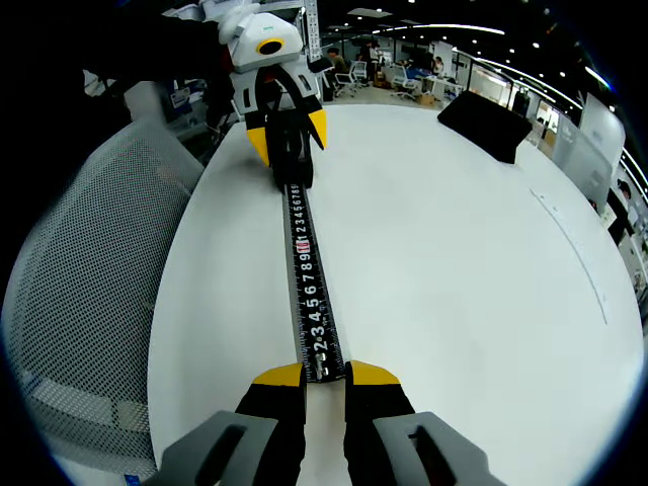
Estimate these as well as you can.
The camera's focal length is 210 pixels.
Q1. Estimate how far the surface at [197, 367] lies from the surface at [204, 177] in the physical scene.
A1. That's roughly 26.3 cm.

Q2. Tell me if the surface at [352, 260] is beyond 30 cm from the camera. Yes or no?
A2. no

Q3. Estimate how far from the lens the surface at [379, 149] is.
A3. I'd say 28.2 cm.

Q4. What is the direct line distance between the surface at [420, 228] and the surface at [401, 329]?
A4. It's about 10.2 cm.

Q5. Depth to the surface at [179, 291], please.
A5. About 16.0 cm.

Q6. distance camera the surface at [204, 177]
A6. It's 26.9 cm away.

